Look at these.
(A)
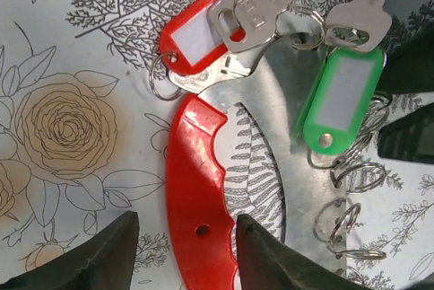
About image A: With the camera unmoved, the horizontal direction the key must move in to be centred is left.
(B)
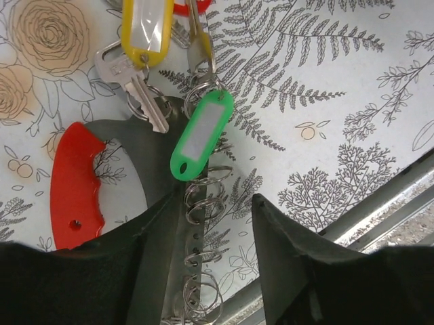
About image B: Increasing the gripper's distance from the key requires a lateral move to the right.
